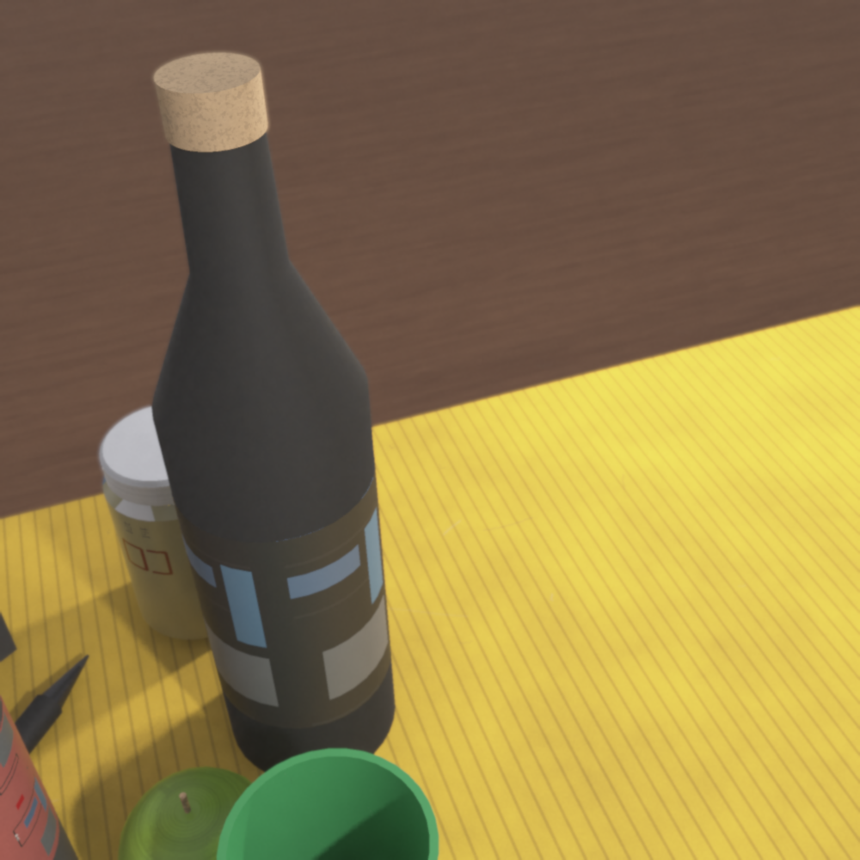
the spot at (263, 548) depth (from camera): 0.371 metres.
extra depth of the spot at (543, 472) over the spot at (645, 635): 0.093 metres.
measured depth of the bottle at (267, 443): 0.345 metres.
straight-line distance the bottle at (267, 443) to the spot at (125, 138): 2.361 metres.
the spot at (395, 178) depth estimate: 2.304 metres.
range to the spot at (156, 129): 2.535 metres.
